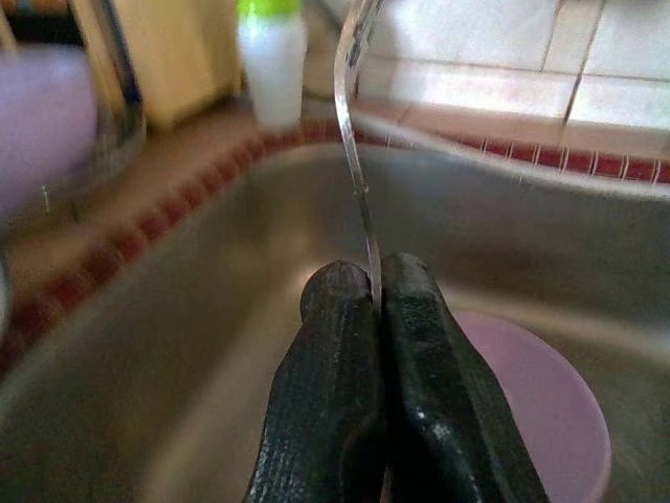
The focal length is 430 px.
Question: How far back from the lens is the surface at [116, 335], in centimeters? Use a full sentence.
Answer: Looking through the camera, the surface at [116, 335] is about 22.5 centimeters away.

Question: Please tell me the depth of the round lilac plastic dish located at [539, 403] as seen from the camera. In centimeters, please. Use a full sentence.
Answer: The round lilac plastic dish located at [539, 403] is at a depth of 25.8 centimeters.

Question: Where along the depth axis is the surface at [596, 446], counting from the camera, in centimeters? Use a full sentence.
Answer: In camera coordinates, the surface at [596, 446] has a depth of 22.6 centimeters.

